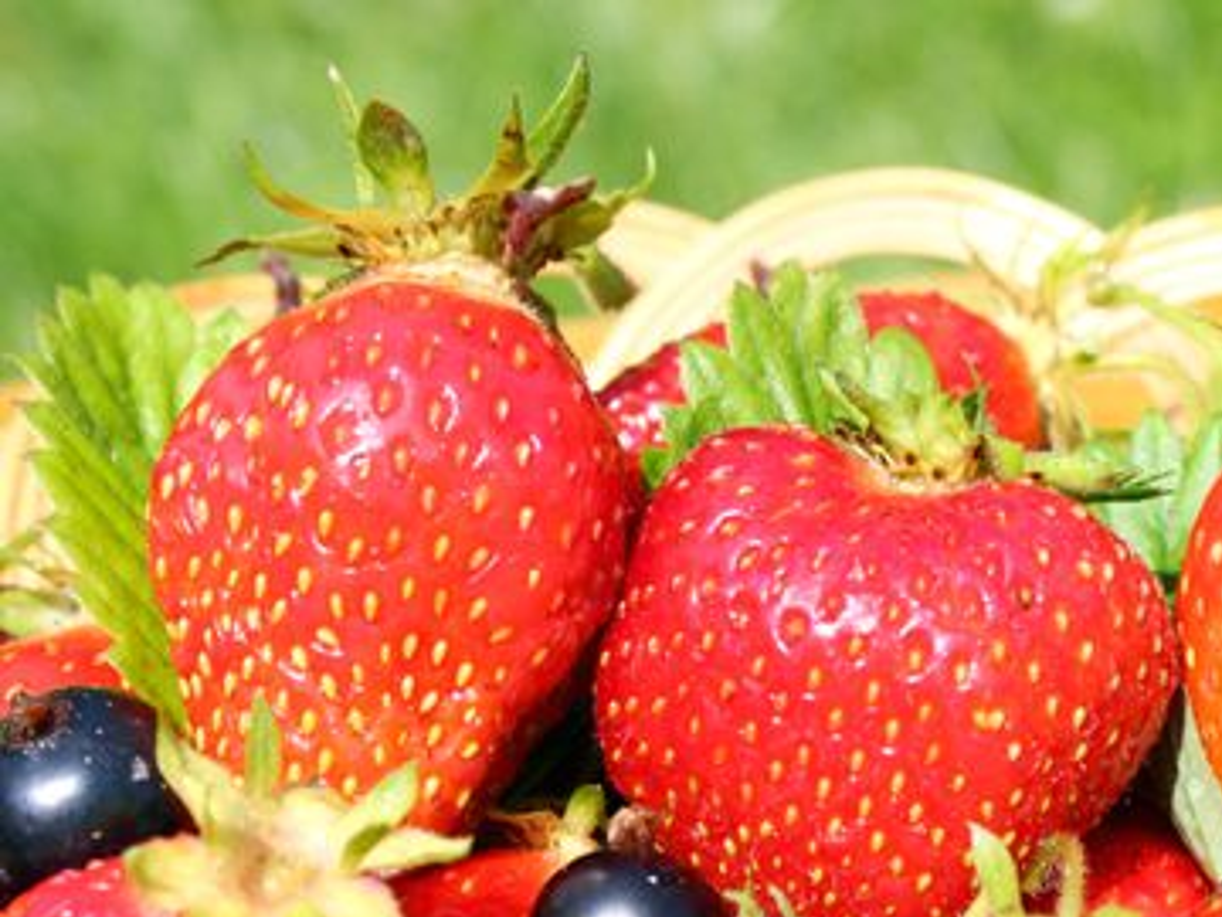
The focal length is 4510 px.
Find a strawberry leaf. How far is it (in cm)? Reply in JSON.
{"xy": [113, 453], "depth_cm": 26.6}
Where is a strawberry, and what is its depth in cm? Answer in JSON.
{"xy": [402, 494], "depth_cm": 22.7}
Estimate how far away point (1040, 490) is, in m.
0.238
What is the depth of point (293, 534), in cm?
22.8
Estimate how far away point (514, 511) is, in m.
0.229
